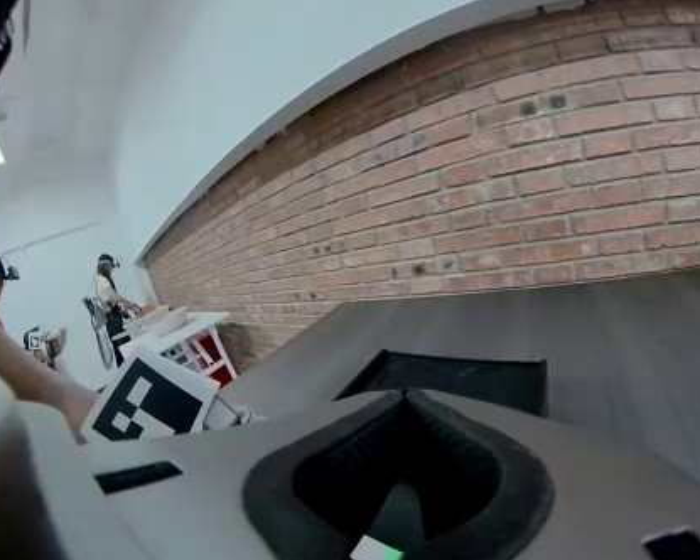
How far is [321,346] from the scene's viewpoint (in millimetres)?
676

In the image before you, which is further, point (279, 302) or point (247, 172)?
point (279, 302)

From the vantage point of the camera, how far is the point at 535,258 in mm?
523

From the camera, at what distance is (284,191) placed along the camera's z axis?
3.223 feet

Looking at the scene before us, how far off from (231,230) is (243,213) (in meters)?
0.17

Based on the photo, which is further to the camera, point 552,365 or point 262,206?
point 262,206

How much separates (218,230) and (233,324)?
0.66 meters

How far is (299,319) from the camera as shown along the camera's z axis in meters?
1.22

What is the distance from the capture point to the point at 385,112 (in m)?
0.63

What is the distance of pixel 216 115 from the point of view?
0.89 metres

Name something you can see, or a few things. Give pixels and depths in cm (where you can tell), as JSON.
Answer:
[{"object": "brick wall", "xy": [630, 157], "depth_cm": 30.7}, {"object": "package", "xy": [378, 559]}]

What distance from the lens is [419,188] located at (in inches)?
25.72

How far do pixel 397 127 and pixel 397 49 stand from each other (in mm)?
204

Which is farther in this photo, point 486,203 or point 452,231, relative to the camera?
point 452,231

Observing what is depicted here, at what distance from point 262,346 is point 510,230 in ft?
4.93

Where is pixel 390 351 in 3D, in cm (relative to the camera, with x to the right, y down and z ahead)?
(6.2, 11.5, 39.6)

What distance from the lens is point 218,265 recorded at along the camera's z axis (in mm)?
1574

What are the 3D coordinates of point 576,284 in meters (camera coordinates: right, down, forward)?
(0.545, 0.018, 0.469)
